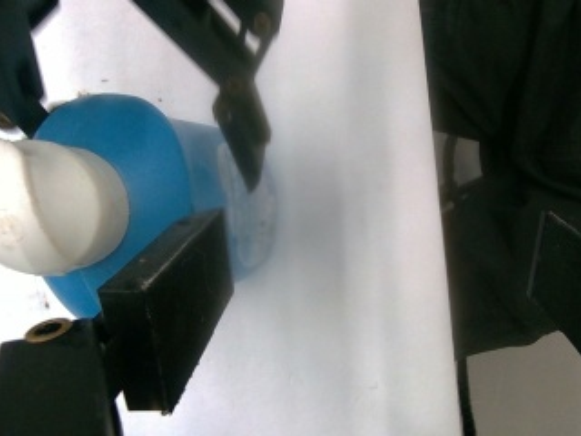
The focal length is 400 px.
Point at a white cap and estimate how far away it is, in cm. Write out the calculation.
Location: (40, 191)
Opposite edges: (42, 142), (42, 273)
Apparent span = 273 − 142 = 131 px
Real span ≈ 3.2 cm
Depth = focal length × real span / apparent span = 400 × 3.2 / 131 = 9.8 cm
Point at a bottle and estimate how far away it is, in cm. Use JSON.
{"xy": [73, 195], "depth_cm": 9.5}
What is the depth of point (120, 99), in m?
0.124
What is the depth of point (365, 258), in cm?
28.5
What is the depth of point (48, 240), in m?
0.093
